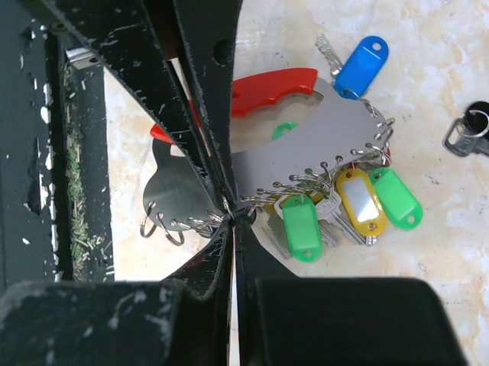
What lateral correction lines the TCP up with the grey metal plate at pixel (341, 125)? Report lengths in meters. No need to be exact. 0.06m to the right
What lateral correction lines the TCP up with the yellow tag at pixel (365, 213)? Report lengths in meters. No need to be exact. 0.09m to the right
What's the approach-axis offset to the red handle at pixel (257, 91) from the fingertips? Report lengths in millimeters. 92mm
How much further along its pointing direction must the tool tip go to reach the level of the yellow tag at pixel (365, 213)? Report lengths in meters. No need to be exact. 0.03m
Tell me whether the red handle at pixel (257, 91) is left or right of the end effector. Right
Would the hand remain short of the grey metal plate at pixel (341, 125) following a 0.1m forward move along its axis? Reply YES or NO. NO
